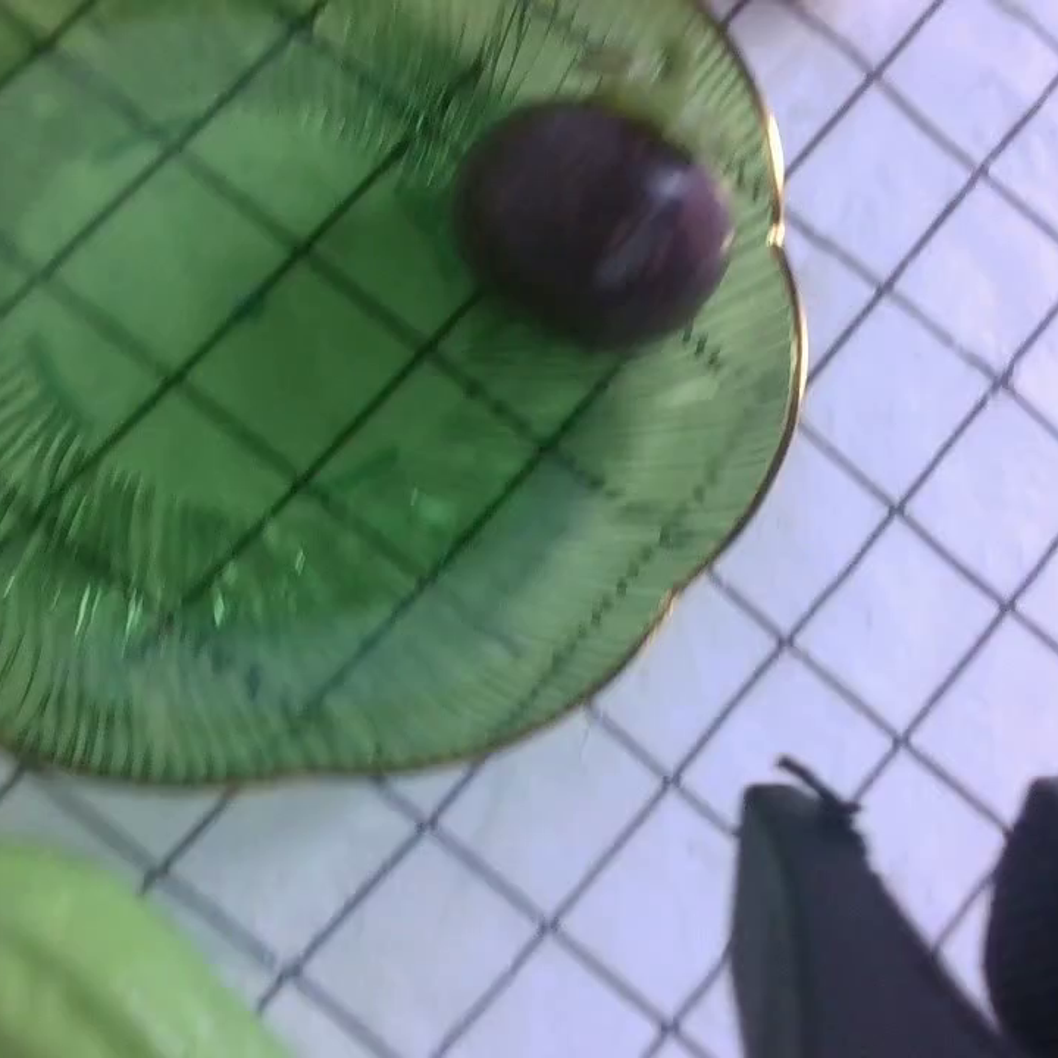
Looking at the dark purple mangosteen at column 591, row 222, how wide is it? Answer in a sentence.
The dark purple mangosteen at column 591, row 222 is roughly 6.5 cm across.

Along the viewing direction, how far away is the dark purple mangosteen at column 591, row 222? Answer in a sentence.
Seen from the camera, the dark purple mangosteen at column 591, row 222 lies at a depth of 30.0 cm.

